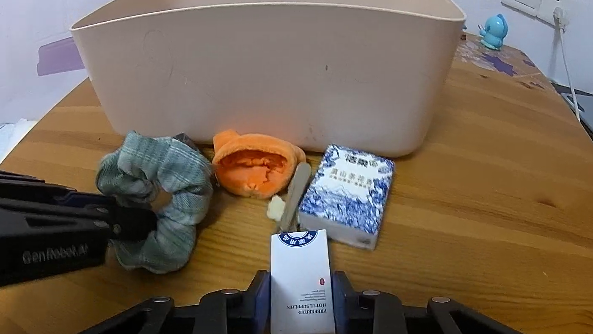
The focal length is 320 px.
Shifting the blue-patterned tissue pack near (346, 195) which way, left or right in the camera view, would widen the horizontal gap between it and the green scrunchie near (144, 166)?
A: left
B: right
B
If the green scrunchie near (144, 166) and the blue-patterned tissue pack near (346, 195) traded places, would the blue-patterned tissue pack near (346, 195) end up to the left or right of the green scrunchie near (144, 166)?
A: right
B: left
B
